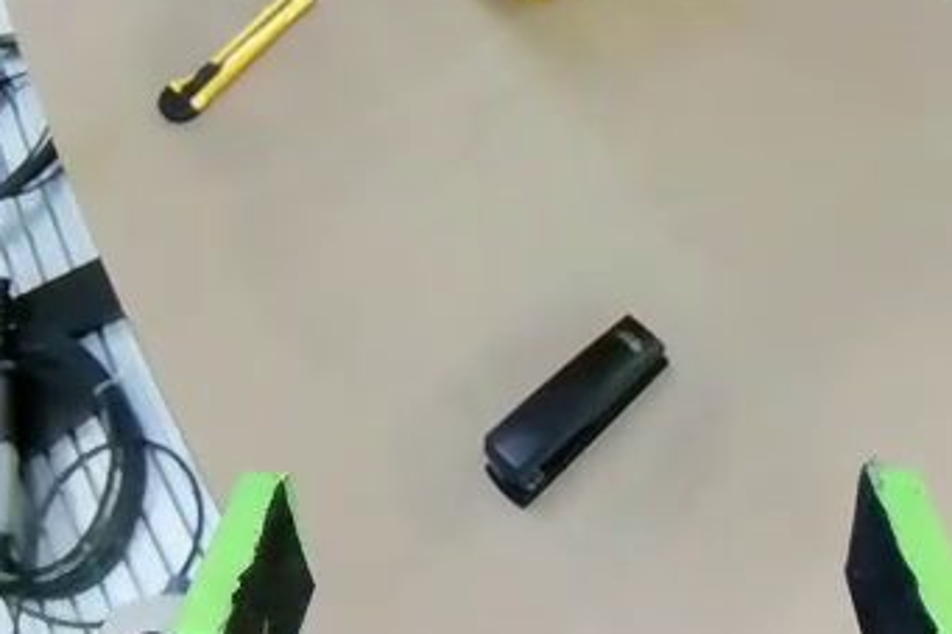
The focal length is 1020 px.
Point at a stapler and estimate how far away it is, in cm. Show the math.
Pixel: (573, 406)
Endpoints: (494, 483), (646, 331)
Apparent size = sqrt((646 - 494)^2 + (483 - 331)^2) = 215 px
Real size ≈ 11.6 cm
Distance from the camera = focal length * real size / apparent size = 1020 * 11.6 / 215 = 55.0 cm
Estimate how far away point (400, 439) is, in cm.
57.5
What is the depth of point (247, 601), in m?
0.110
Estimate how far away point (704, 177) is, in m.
0.636
